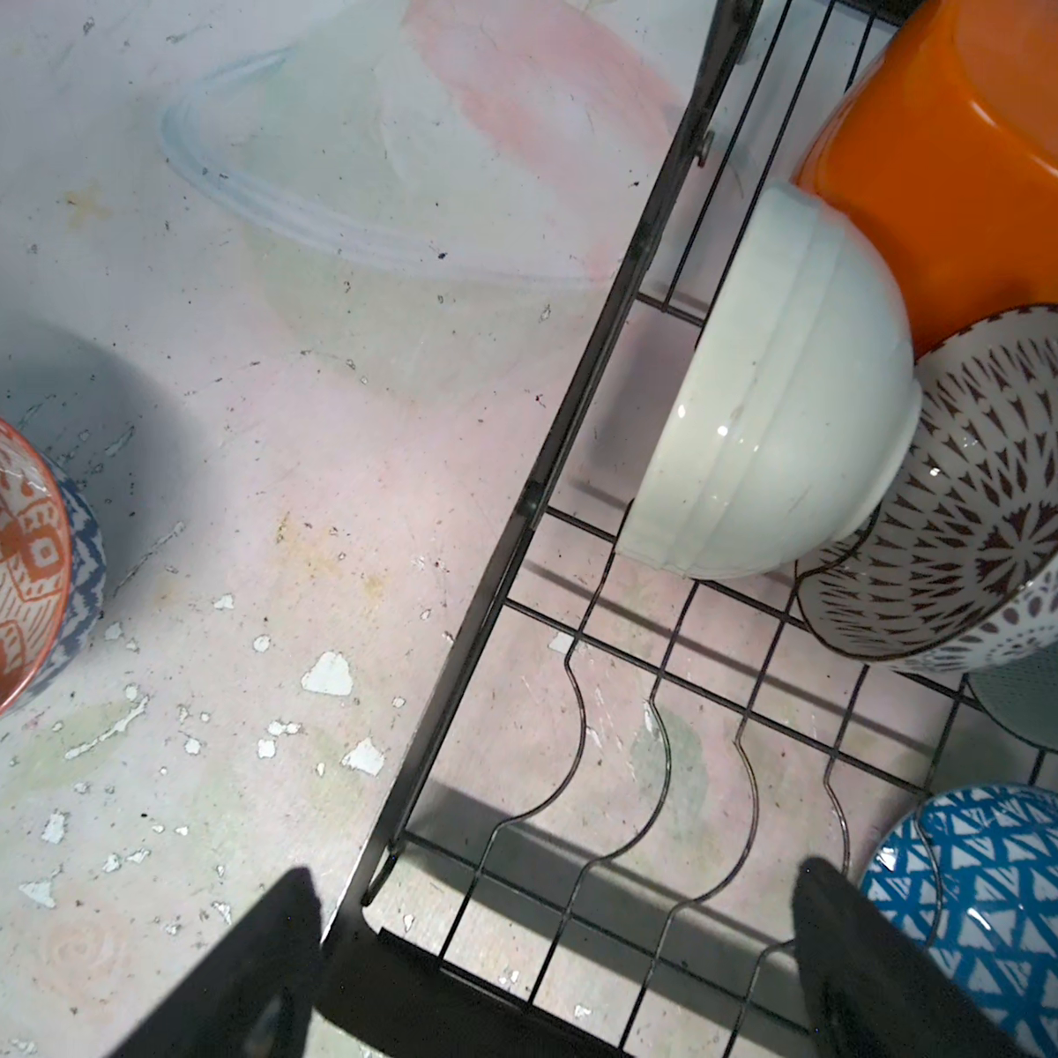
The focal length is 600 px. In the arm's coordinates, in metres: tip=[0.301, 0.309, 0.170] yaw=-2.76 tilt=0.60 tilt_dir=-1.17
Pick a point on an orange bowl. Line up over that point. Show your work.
Orange bowl: at (1016, 155)
Going straight down, the gripper lands at: (551, 733)
Gap right in the image ≈ 0.134 m
Gap up in the image ≈ 0.166 m
Image right, in the arm's axes = (cos(yaw), sin(yaw)) = (cos(-2.76), sin(-2.76)) = (-0.928, -0.372)
Image up, in the arm's axes = (-sin(yaw), cos(yaw)) = (0.372, -0.928)
Move = gap right * image right + gap up * image up = 0.134 * (-0.928, -0.372) + 0.166 * (0.372, -0.928) = (-0.063, -0.204) m
New position = tip + move = (0.301, 0.309) + (-0.063, -0.204) = (0.238, 0.105) m
Length of the move = sqrt((-0.063)^2 + (-0.204)^2) = 0.214 m
Lined up before moving (within 0.02 m)? 0.214 >= 0.02, so no
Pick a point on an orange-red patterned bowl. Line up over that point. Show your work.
Orange-red patterned bowl: at (3, 590)
Going straight down, the gripper lands at: (551, 733)
Gap right in the image ≈ -0.212 m
Gap up in the image ≈ 0.054 m
Image right, in the arm's axes = (cos(yaw), sin(yaw)) = (cos(-2.76), sin(-2.76)) = (-0.928, -0.372)
Image up, in the arm's axes = (-sin(yaw), cos(yaw)) = (0.372, -0.928)
Move = gap right * image right + gap up * image up = -0.212 * (-0.928, -0.372) + 0.054 * (0.372, -0.928) = (0.217, 0.029) m
New position = tip + move = (0.301, 0.309) + (0.217, 0.029) = (0.518, 0.338) m
Length of the move = sqrt(0.217^2 + 0.029^2) = 0.219 m
Lined up before moving (within 0.02 m)? 0.219 >= 0.02, so no
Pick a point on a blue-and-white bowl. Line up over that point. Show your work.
Blue-and-white bowl: at (1044, 915)
Going straight down, the gripper lands at: (551, 733)
Gap right in the image ≈ 0.157 m
Gap up in the image ≈ -0.044 m
Image right, in the arm's axes = (cos(yaw), sin(yaw)) = (cos(-2.76), sin(-2.76)) = (-0.928, -0.372)
Image up, in the arm's axes = (-sin(yaw), cos(yaw)) = (0.372, -0.928)
Move = gap right * image right + gap up * image up = 0.157 * (-0.928, -0.372) + (-0.044) * (0.372, -0.928) = (-0.162, -0.018) m
New position = tip + move = (0.301, 0.309) + (-0.162, -0.018) = (0.139, 0.291) m
Length of the move = sqrt((-0.162)^2 + (-0.018)^2) = 0.163 m
Lined up before moving (within 0.02 m)? 0.163 >= 0.02, so no
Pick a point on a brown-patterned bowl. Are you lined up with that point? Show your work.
Brown-patterned bowl: at (1016, 486)
Going straight down, the gripper lands at: (551, 733)
Gap right in the image ≈ 0.160 m
Gap up in the image ≈ 0.087 m
Image right, in the arm's axes = (cos(yaw), sin(yaw)) = (cos(-2.76), sin(-2.76)) = (-0.928, -0.372)
Image up, in the arm's axes = (-sin(yaw), cos(yaw)) = (0.372, -0.928)
Move = gap right * image right + gap up * image up = 0.160 * (-0.928, -0.372) + 0.087 * (0.372, -0.928) = (-0.116, -0.140) m
New position = tip + move = (0.301, 0.309) + (-0.116, -0.140) = (0.185, 0.169) m
Length of the move = sqrt((-0.116)^2 + (-0.140)^2) = 0.182 m
Lined up (within 0.02 m)? 0.182 >= 0.02, so no
